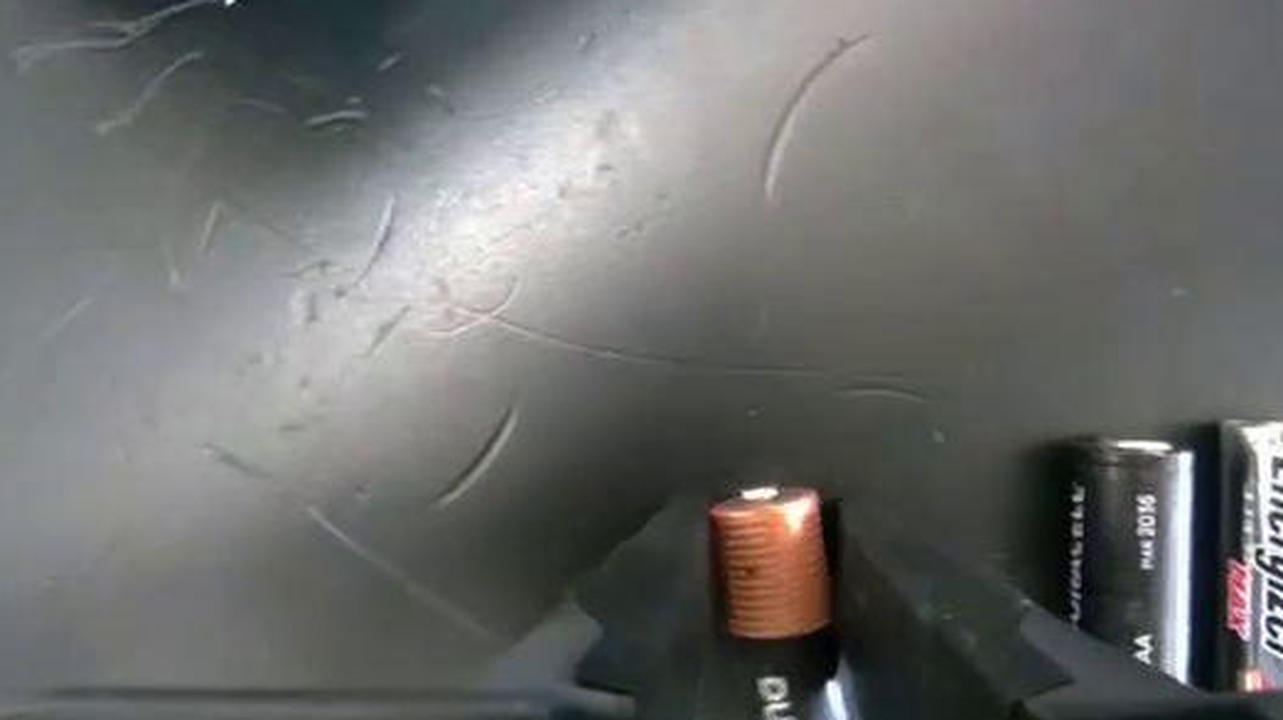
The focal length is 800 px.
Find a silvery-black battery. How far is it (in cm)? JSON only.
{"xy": [1131, 490], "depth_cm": 9.6}
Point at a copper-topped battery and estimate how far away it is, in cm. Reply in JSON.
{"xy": [765, 519], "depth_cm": 9.3}
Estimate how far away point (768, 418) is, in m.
0.097
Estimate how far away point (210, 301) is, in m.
0.097
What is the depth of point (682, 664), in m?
0.081
